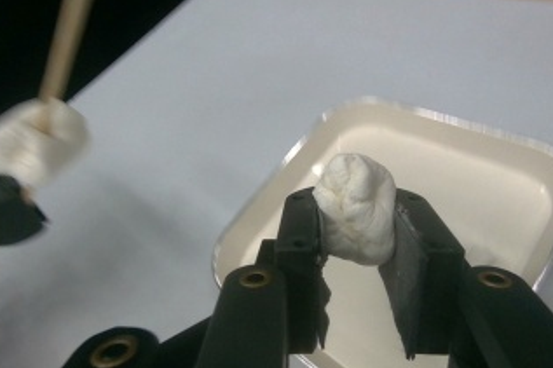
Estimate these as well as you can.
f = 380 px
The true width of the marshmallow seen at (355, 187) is 0.8 in.
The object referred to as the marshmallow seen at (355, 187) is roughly 1.2 in long.
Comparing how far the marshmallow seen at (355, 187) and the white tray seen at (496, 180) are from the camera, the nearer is the marshmallow.
